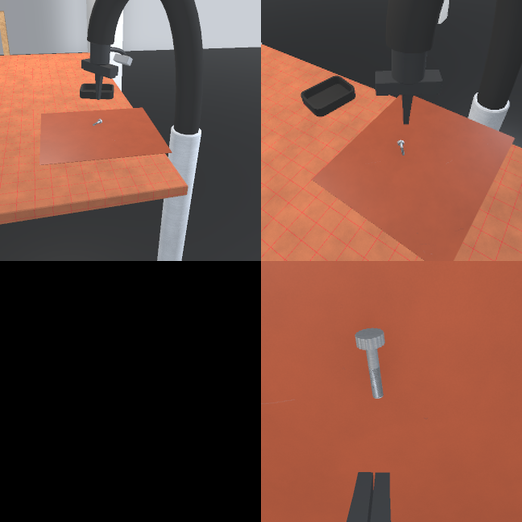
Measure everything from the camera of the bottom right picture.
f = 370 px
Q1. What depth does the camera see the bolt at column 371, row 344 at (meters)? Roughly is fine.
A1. 0.18 meters

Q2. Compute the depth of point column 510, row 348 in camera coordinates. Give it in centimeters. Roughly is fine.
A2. 19 centimeters

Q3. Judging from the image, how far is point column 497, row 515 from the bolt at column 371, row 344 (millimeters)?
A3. 159 millimeters

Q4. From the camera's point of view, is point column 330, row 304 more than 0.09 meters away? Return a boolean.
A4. true

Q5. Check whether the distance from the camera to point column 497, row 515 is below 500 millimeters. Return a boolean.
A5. true

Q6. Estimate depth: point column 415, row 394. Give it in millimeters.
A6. 211 millimeters

